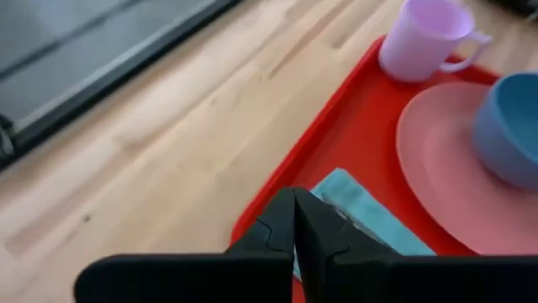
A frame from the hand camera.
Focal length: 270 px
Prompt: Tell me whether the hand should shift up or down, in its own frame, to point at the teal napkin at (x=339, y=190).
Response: down

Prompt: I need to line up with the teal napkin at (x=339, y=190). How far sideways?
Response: right 6.7 centimetres

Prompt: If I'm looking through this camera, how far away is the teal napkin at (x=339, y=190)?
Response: roughly 31.0 centimetres

